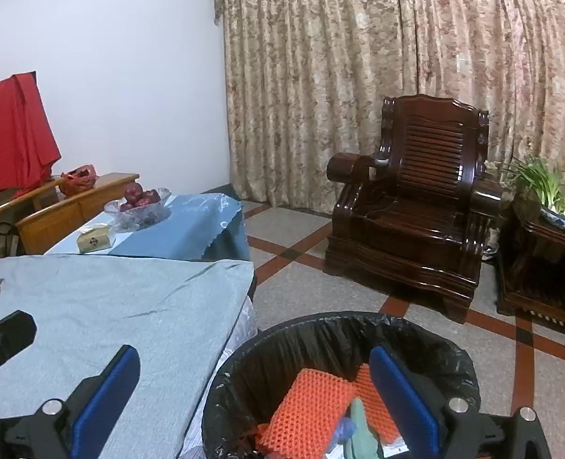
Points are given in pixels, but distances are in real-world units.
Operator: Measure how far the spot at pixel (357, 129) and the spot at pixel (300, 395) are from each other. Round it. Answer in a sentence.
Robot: The actual distance between the spot at pixel (357, 129) and the spot at pixel (300, 395) is close to 7 feet.
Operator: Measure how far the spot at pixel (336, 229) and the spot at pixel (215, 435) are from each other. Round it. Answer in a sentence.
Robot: The actual distance between the spot at pixel (336, 229) and the spot at pixel (215, 435) is close to 4 feet.
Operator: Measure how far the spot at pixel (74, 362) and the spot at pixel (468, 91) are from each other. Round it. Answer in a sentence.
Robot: The actual distance between the spot at pixel (74, 362) and the spot at pixel (468, 91) is close to 7 feet.
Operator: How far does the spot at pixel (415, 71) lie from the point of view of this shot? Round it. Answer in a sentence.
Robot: The spot at pixel (415, 71) sits 5 feet from the camera.
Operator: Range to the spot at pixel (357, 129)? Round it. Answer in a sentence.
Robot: In camera coordinates, the spot at pixel (357, 129) has a depth of 7 feet.
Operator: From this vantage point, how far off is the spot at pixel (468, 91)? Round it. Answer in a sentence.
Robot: The camera sees the spot at pixel (468, 91) at a depth of 5 feet.
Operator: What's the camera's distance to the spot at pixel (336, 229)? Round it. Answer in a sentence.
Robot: The picture puts the spot at pixel (336, 229) at a depth of 5 feet.
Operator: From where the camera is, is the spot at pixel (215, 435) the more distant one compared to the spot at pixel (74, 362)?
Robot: Nope
